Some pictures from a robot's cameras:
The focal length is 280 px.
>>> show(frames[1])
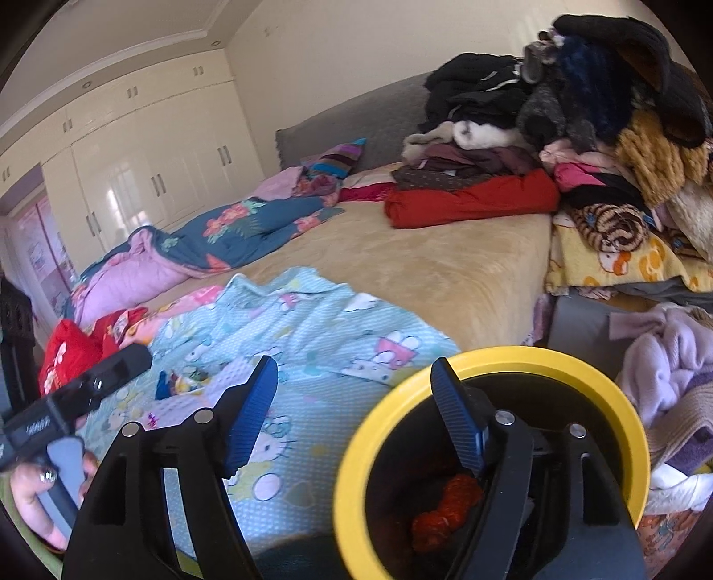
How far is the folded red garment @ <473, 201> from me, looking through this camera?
0.665 meters
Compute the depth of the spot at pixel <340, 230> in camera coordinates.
0.943 meters
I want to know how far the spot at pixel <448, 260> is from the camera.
0.521 meters
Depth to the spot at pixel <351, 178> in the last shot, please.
1.541 meters
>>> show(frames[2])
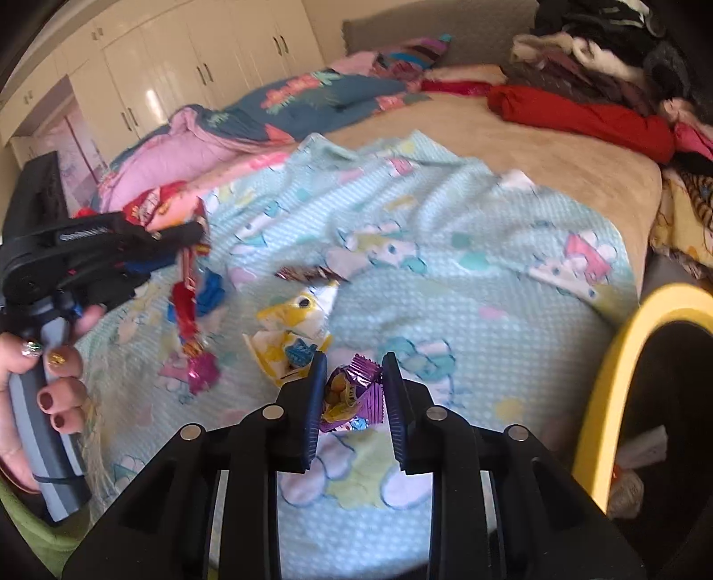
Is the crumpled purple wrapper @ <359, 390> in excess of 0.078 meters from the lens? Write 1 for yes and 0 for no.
1
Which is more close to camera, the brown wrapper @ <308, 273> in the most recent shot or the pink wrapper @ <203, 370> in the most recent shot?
the pink wrapper
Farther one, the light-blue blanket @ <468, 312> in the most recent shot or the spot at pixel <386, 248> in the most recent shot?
the spot at pixel <386, 248> in the most recent shot
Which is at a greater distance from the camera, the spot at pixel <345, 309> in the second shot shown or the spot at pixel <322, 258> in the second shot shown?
the spot at pixel <322, 258> in the second shot shown
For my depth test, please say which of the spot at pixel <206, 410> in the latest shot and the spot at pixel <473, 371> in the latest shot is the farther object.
the spot at pixel <206, 410> in the latest shot
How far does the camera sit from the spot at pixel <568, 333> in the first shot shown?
0.563 meters
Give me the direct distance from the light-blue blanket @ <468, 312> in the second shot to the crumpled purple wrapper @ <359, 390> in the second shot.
0.098 meters
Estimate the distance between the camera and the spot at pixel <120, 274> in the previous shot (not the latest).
0.931 meters
